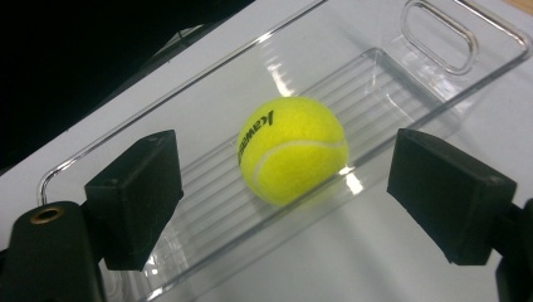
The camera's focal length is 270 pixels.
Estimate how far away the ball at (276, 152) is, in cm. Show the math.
Actual size ≈ 6.3 cm
Opposite edges: (241, 175), (335, 116)
Size in the image = √((335 − 241)² + (175 − 116)²) = 111 px
Depth = focal length × actual size / size in the image = 270 × 6.3 / 111 = 15.3 cm
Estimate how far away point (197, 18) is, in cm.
117.5
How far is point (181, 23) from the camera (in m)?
1.16
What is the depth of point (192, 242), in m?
0.20
